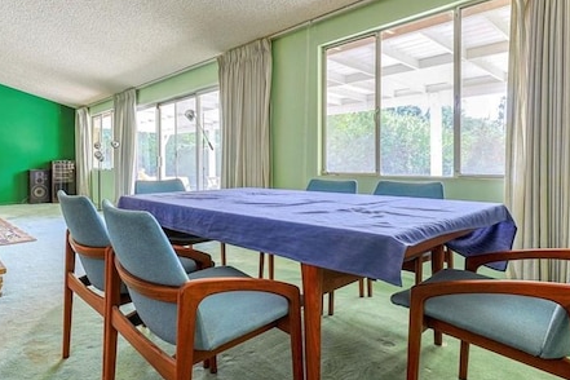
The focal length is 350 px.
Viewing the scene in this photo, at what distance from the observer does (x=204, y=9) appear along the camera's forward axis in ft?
11.4

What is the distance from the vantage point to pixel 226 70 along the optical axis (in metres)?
4.60

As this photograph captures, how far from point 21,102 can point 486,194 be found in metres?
9.44

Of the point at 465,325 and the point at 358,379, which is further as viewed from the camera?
the point at 358,379

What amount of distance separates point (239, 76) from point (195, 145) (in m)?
1.68

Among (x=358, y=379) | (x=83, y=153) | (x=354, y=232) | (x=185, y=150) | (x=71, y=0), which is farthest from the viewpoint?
(x=83, y=153)

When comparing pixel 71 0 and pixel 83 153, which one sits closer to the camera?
pixel 71 0

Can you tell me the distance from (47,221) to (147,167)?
2045mm

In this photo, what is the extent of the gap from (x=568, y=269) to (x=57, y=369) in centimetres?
293

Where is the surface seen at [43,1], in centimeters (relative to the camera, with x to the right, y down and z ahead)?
(-271, -211, 357)

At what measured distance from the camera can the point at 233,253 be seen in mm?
3867

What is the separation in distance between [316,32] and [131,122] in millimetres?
4495

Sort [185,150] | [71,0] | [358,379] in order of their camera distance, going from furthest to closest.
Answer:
[185,150] → [71,0] → [358,379]

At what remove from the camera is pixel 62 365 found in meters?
1.57

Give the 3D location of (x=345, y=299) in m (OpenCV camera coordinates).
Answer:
(0.40, 0.75, 2.57)

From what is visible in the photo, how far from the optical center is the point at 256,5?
3377 millimetres

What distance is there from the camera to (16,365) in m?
1.55

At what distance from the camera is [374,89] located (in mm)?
3483

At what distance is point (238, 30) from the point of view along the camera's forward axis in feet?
12.9

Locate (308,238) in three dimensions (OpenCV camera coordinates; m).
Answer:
(0.07, 0.15, 1.17)

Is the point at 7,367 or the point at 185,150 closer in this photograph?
the point at 7,367

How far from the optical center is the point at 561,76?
241 centimetres

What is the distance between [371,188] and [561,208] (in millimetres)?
1390
